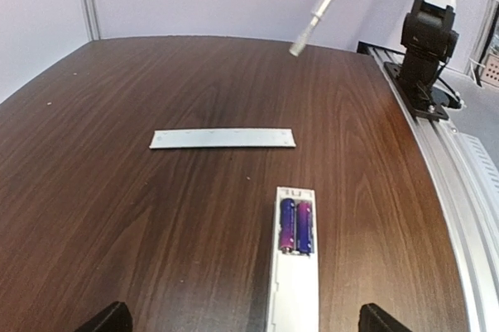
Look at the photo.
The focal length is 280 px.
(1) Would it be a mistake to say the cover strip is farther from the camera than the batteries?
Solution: No.
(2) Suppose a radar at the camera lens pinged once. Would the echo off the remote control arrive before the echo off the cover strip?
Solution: Yes.
